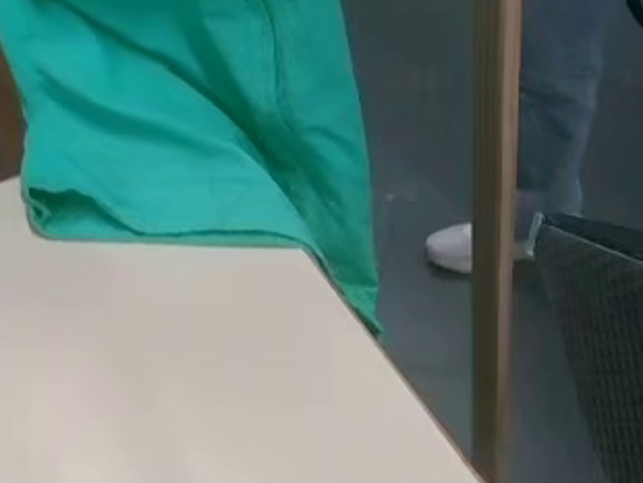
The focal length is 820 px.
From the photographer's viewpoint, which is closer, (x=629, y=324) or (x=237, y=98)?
(x=629, y=324)

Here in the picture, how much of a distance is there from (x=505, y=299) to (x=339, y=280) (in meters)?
0.430

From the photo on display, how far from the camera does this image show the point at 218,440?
1.065ft

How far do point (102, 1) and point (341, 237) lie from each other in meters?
0.192

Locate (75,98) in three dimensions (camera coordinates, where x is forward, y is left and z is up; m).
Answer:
(0.454, 0.141, 0.082)

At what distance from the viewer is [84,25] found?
1.524ft

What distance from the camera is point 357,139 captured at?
0.457 m

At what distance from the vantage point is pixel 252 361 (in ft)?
1.167

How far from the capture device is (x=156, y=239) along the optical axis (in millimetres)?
431

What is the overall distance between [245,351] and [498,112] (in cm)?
43.3

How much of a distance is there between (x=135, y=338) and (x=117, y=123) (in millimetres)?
142

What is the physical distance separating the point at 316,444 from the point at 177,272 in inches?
5.04

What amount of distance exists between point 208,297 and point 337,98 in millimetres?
134

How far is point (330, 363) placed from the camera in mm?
350

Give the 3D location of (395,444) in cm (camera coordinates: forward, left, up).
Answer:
(31.6, -2.6, -7.5)

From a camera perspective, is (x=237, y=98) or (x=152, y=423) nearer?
(x=152, y=423)

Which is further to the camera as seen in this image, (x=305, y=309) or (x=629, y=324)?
(x=305, y=309)

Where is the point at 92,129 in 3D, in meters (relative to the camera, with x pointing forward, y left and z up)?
(0.460, 0.133, 0.065)

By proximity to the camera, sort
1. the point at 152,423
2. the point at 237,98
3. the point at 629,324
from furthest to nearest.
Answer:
the point at 237,98
the point at 152,423
the point at 629,324

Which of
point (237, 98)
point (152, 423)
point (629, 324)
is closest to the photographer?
point (629, 324)

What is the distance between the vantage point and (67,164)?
17.77 inches

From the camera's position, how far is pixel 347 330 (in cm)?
36.4

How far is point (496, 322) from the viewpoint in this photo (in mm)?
884
